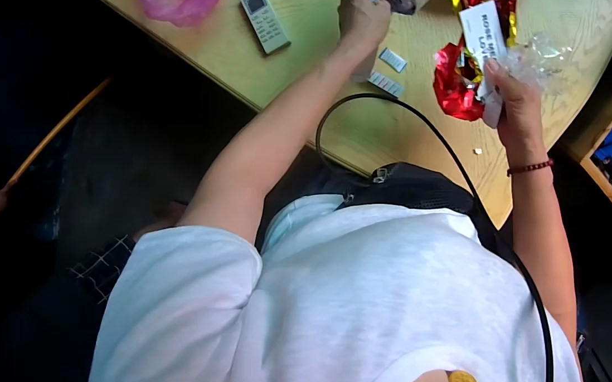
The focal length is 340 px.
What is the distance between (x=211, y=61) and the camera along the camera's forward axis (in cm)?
57.0

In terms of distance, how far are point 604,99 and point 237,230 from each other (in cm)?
60.8

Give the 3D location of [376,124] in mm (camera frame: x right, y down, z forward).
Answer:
(110, -104, 522)

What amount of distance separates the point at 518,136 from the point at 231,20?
0.492 metres

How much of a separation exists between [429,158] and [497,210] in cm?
14.7

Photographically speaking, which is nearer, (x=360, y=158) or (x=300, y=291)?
(x=300, y=291)

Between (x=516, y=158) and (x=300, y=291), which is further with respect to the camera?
(x=516, y=158)

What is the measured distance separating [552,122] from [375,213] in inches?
14.41

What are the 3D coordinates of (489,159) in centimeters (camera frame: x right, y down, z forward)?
(29.4, -4.6, 49.5)

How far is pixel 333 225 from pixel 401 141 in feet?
0.826

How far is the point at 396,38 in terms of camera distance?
0.488 metres

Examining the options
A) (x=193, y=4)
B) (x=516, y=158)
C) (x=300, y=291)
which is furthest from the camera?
(x=193, y=4)

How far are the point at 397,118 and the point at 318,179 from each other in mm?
159

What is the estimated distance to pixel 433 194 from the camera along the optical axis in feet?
1.213

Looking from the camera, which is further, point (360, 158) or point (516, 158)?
point (360, 158)

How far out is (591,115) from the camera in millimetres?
428

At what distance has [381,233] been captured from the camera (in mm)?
247

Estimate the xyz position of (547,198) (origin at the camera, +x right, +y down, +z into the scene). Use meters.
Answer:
(0.267, 0.016, 0.314)

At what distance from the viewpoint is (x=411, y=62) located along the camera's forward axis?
0.489m

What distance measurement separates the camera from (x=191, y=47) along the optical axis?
1.898 feet

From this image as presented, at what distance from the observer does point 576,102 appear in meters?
0.428

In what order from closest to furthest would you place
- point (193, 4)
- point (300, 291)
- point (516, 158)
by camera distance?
point (300, 291) < point (516, 158) < point (193, 4)

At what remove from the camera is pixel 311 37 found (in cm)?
51.7
